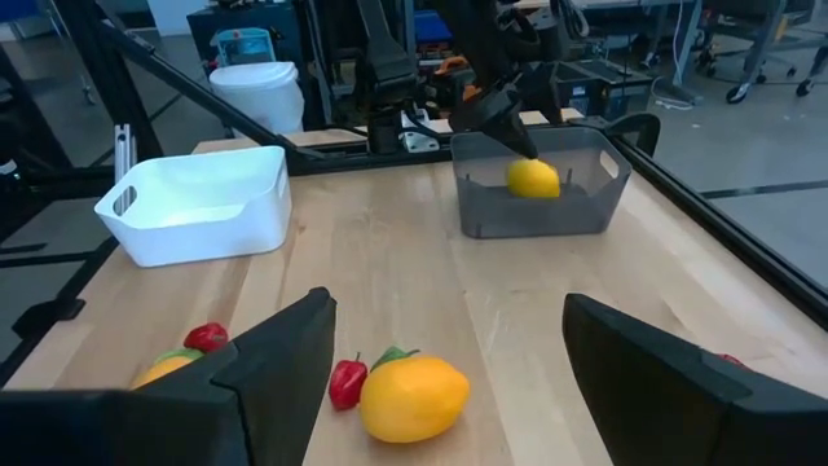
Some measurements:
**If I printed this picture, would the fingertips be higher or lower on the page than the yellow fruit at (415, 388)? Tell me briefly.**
In the picture, the fingertips appear higher than the yellow fruit at (415, 388).

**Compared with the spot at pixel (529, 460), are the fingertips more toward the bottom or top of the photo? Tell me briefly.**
The fingertips are nearer the top of the photo than the spot at pixel (529, 460).

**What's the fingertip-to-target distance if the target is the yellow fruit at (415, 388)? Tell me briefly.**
Something like 7.6 inches.

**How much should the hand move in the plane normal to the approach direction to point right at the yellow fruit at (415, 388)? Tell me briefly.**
The gripper should go 0.5 inches left and 5.5 inches down.

